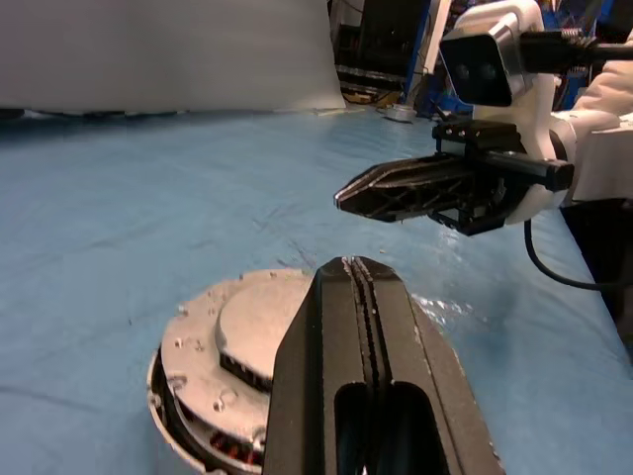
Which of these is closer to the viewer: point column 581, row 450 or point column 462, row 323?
point column 581, row 450

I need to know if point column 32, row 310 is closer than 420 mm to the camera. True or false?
true

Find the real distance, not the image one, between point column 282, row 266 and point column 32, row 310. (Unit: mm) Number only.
145

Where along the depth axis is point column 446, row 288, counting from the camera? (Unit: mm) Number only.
281

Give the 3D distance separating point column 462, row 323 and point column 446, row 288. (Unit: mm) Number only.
41

